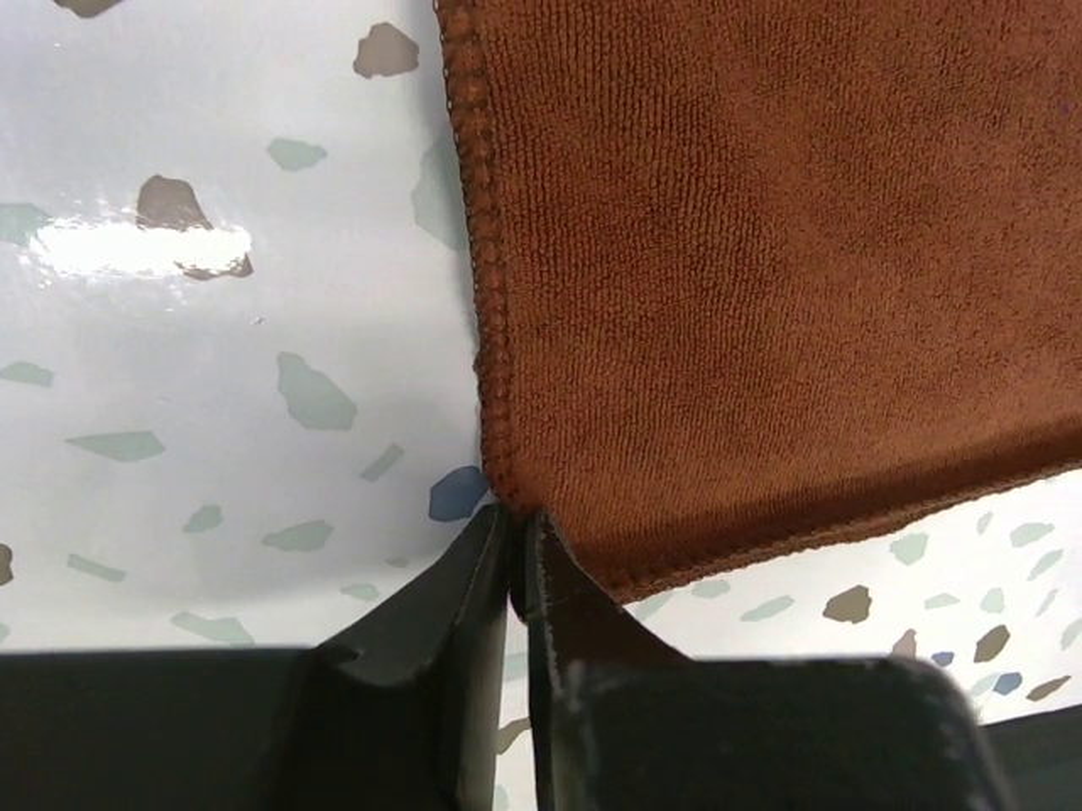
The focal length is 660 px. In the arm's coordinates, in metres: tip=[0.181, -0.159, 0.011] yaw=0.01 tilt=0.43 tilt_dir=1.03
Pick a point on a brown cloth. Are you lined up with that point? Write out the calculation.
Brown cloth: pixel (775, 228)
Where the gripper would land: (512, 510)
Gap right in the picture ≈ 0.054 m
Gap up in the picture ≈ 0.062 m
Picture right, in the arm's axes = (cos(yaw), sin(yaw)) = (cos(0.01), sin(0.01)) = (1.000, 0.010)
Picture up, in the arm's axes = (-sin(yaw), cos(yaw)) = (-0.010, 1.000)
Move = gap right × picture right + gap up × picture up = 0.054 × (1.000, 0.010) + 0.062 × (-0.010, 1.000) = (0.053, 0.063) m
Target = tip + move = (0.181, -0.159) + (0.053, 0.063) = (0.234, -0.096) m
Length of the move = √(0.053² + 0.063²) = 0.082 m
Lined up (within 0.02 m)? 0.082 ≥ 0.02, so no
